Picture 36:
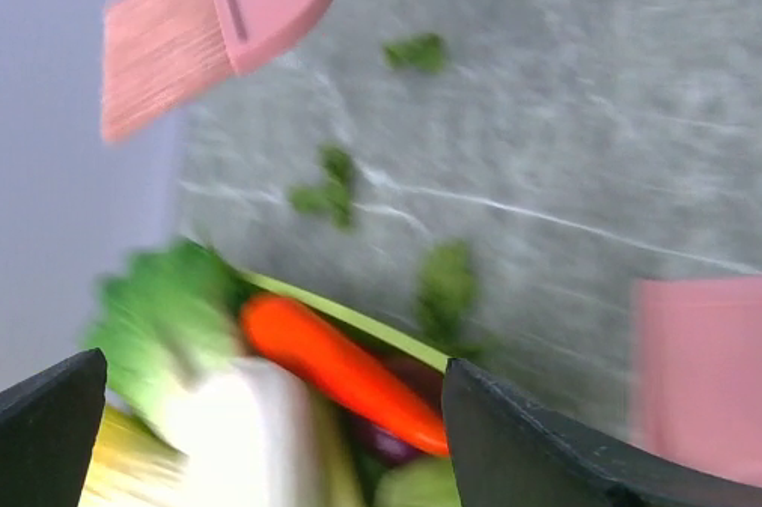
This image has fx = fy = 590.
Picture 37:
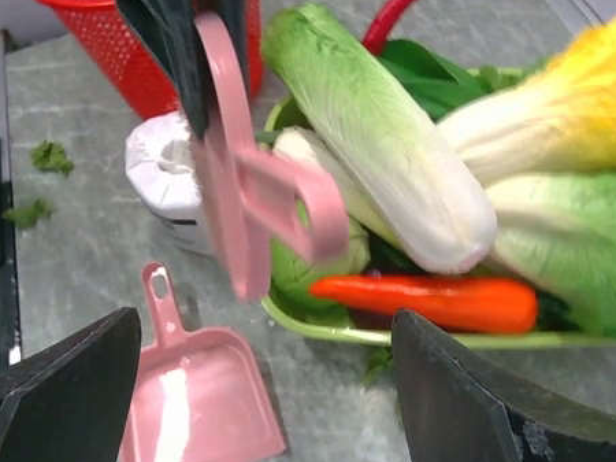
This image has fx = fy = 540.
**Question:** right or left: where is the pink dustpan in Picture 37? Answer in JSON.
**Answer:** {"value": "left"}

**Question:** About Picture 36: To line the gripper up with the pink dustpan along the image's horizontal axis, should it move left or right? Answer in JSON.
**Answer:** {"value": "right"}

